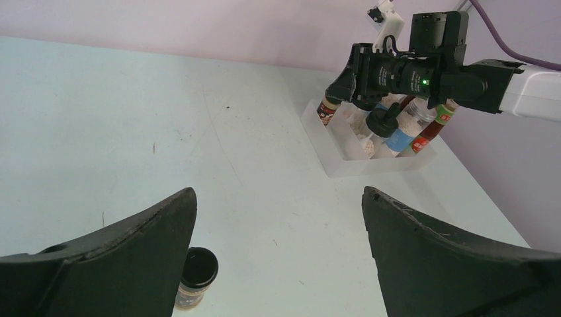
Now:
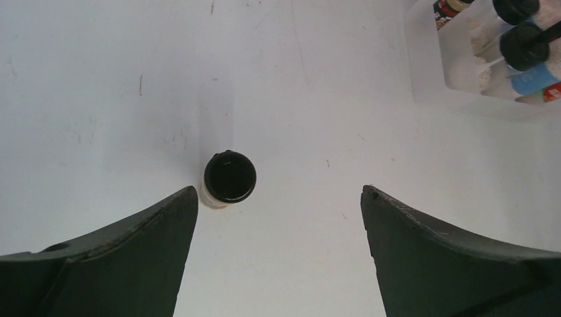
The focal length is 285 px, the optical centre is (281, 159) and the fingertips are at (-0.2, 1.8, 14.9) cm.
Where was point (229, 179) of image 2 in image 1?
[197, 268]
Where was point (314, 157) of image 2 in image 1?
[263, 240]
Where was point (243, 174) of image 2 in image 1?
[207, 260]
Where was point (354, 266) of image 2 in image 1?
out of view
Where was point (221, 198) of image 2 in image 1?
[194, 285]
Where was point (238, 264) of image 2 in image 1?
out of view
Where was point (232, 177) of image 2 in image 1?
[198, 266]
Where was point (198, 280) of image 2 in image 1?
out of view
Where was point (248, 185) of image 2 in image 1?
[213, 268]
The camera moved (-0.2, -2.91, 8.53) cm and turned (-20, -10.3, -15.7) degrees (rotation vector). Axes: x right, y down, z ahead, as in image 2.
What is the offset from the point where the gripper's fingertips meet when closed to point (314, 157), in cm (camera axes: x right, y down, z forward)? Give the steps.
Match in image 1: (263, 240)
Lens distortion: small
With the camera's turn undone = (263, 240) rotated by (20, 10.3, 15.7) degrees = (307, 139)
Parallax in y = 139 - 157 = -18 px
Pixels from centre = 139 - 159 = -20 px
Depth = (focal length * move down - pixels from centre * move ahead) / parallax = (285 * (-2.91) - (-20) * 8.53) / (-18) = (-829.35 - (-170.6)) / (-18) = -658.75 / (-18) = 36.6 cm
Right of the camera = (x - centre x) * depth / focal length = (314 - 281) * 36.6 / 285 = 4.2 cm
Down from the camera = (y - centre y) * depth / focal length = (157 - 159) * 36.6 / 285 = -0.3 cm
From the fingertips = (right, down, depth) - fingertips = (4.2, -0.3, 36.6) - (-0.2, 1.8, 14.9) = (4.4, -2.1, 21.7) cm
Between the fingers? no
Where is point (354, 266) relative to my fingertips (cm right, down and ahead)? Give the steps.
Match in image 1: out of view, so can't triangulate
Depth ~ 34.9 cm
Right of the camera = (x - centre x) * depth / focal length = (354 - 281) * 34.9 / 285 = 8.9 cm
Down from the camera = (y - centre y) * depth / focal length = (266 - 159) * 34.9 / 285 = 13.1 cm
From the fingertips = (right, down, depth) - fingertips = (8.9, 13.1, 34.9) - (-0.2, 1.8, 14.9) = (9.1, 11.3, 20.0) cm
Between the fingers? no
